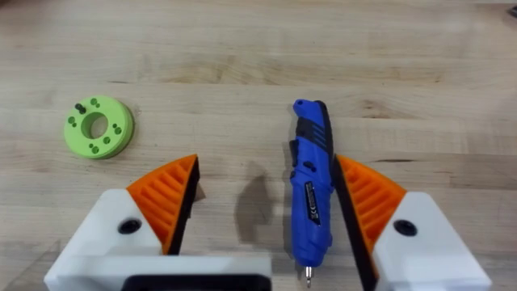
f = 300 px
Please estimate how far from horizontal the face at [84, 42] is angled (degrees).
Around 0 degrees
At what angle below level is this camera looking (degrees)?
Around 78 degrees
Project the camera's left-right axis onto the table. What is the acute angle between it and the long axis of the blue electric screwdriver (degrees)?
Around 88 degrees
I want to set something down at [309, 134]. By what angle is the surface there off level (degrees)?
Around 9 degrees
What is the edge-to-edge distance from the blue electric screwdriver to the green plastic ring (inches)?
Around 8.5 inches
